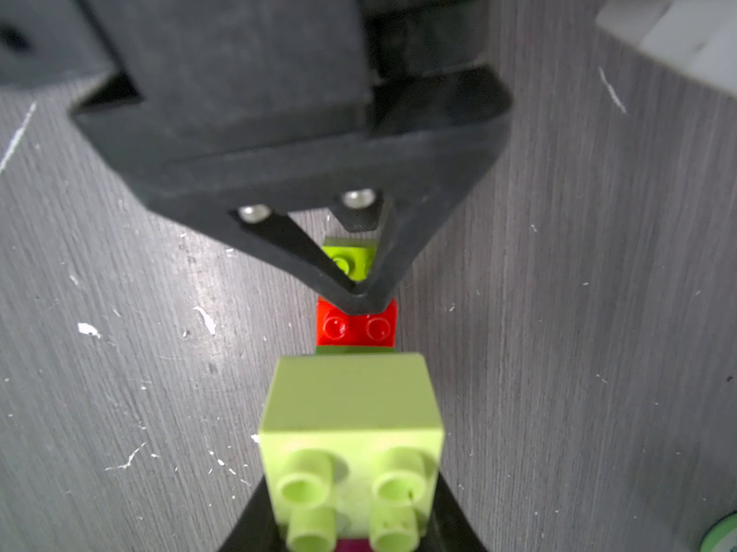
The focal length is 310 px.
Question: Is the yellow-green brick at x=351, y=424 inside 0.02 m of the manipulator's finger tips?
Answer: Nope.

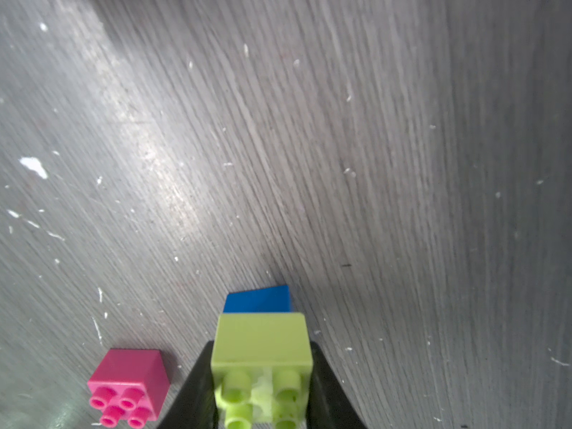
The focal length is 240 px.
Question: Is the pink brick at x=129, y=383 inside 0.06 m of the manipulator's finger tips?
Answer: Nope.

